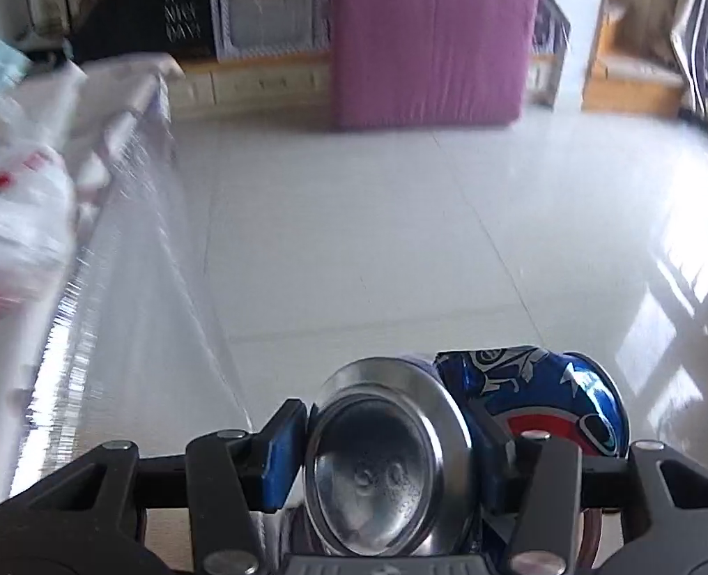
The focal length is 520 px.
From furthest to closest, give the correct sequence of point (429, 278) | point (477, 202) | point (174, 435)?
1. point (477, 202)
2. point (429, 278)
3. point (174, 435)

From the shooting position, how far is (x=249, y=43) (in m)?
1.789

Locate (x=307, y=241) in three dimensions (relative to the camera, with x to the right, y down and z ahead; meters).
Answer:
(-0.128, -0.127, 1.433)

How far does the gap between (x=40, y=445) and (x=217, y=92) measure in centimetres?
196.4

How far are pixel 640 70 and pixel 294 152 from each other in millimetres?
1678

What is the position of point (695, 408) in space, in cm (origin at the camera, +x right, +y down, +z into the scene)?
(80.3, 28.7, 101.5)

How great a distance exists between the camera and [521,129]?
6.417 feet

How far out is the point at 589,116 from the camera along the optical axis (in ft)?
6.914

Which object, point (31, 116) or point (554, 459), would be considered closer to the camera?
point (554, 459)

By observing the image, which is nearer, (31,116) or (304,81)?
(31,116)

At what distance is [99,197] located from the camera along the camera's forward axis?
27.3 centimetres

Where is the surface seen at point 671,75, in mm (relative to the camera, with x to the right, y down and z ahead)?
(1546, -1055, 2057)

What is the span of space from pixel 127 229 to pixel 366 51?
1552 mm

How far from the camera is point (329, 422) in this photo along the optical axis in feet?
0.402

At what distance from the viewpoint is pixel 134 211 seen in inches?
13.37

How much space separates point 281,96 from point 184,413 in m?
1.794

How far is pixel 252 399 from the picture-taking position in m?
1.062

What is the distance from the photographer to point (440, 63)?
5.620 feet

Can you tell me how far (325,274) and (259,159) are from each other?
2.090 feet

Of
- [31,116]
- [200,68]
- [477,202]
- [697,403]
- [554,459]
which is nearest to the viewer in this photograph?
[554,459]

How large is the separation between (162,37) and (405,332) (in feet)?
4.931

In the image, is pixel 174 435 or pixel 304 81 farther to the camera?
pixel 304 81

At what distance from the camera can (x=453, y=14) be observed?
5.254 feet
